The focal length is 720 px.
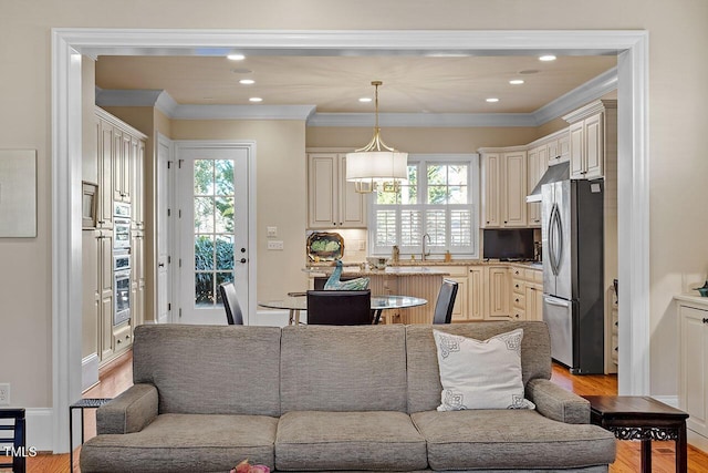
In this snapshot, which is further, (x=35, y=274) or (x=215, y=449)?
(x=35, y=274)

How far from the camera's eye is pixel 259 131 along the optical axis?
27.9ft

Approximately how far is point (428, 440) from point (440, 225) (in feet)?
21.8

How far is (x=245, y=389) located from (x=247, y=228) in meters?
5.31

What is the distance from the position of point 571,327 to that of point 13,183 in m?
4.57

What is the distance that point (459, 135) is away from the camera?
30.3 feet

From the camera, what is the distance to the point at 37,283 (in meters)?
4.01

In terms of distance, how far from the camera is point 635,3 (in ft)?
13.7

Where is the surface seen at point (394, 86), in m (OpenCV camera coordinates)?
(0.41, -1.53, 7.35)

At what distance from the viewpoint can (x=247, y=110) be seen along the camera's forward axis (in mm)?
8430

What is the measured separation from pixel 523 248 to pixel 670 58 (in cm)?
530

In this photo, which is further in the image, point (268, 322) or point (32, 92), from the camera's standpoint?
point (268, 322)

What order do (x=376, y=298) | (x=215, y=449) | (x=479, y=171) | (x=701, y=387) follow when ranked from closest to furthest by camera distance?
1. (x=215, y=449)
2. (x=701, y=387)
3. (x=376, y=298)
4. (x=479, y=171)

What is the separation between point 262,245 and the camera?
8484mm

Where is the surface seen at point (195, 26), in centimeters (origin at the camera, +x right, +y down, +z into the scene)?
(-91, -120, 409)

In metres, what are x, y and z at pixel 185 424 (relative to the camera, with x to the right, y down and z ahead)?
(-0.72, 0.80, 3.04)

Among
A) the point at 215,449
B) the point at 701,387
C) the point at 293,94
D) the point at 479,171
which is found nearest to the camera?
the point at 215,449

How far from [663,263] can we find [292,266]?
197 inches

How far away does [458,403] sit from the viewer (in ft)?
10.5

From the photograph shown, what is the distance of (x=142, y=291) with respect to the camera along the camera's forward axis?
754cm

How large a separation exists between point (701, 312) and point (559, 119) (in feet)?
15.7

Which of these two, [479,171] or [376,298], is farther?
[479,171]

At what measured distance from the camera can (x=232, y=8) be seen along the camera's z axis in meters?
4.10
